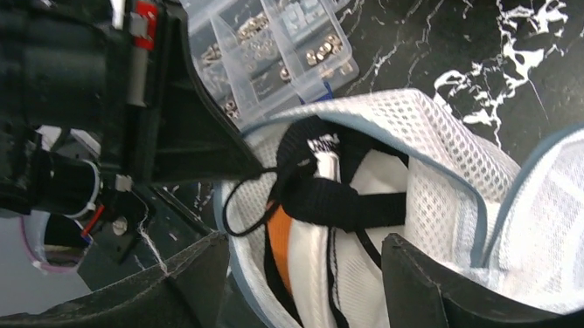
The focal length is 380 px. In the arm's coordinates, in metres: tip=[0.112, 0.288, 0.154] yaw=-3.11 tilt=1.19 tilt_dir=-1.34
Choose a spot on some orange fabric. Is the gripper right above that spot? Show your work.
Orange fabric: at (279, 223)
Going straight down, the gripper lands at: (352, 255)
Error right in the picture ≈ -0.050 m
Error up in the picture ≈ 0.023 m
Picture right, in the arm's axes = (cos(yaw), sin(yaw)) = (cos(-3.11), sin(-3.11)) = (-1.000, -0.032)
Picture up, in the arm's axes = (-sin(yaw), cos(yaw)) = (0.032, -1.000)
Move = error right · picture right + error up · picture up = -0.050 · (-1.000, -0.032) + 0.023 · (0.032, -1.000) = (0.051, -0.021) m
Goal = tip + move = (0.112, 0.288) + (0.051, -0.021) = (0.163, 0.267) m
Length of the move = √(0.051² + (-0.021)²) = 0.055 m
Lined up (within 0.02 m)? 0.055 ≥ 0.02, so no
